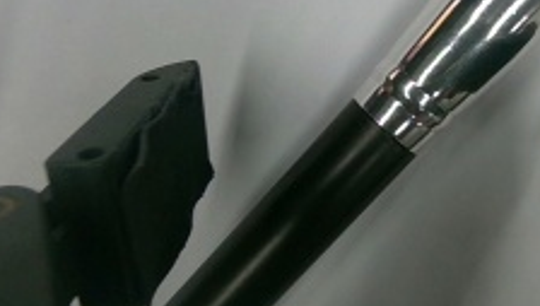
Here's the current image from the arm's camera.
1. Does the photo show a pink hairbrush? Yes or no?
No
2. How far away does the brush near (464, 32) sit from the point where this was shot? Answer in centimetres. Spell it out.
Nine centimetres
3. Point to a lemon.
Not visible
